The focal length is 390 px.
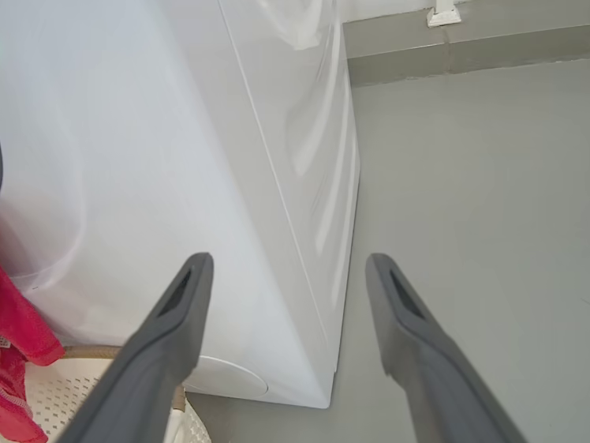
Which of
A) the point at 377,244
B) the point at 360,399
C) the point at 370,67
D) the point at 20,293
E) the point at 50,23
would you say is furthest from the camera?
the point at 370,67

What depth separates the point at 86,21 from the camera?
0.155 meters

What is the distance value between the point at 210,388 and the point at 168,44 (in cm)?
36.7

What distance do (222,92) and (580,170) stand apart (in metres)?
0.626

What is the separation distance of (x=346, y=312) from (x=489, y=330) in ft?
0.554

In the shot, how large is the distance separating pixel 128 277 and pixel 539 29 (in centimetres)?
96.8

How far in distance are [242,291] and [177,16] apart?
0.171 meters

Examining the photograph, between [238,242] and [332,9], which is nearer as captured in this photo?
[238,242]

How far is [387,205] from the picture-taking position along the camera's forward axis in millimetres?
662

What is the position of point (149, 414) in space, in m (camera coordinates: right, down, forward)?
(-0.023, 0.031, 0.061)

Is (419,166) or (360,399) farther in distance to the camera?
(419,166)

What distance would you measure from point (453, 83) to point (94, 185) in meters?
0.888

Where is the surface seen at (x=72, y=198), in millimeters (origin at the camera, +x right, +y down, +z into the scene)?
(-138, -14, 238)

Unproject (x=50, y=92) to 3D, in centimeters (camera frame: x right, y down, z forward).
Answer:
(-11.8, -6.3, 18.6)

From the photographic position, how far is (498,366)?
413mm

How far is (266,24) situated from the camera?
0.818 ft

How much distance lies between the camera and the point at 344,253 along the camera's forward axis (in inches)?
20.98

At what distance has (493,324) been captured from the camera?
452mm

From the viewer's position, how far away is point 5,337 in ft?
1.144

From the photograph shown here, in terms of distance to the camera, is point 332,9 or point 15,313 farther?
point 332,9

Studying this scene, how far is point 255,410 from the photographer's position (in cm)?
44.0

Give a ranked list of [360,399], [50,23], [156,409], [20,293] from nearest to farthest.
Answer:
[156,409] → [50,23] → [20,293] → [360,399]

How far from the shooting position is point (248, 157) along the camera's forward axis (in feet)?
0.718
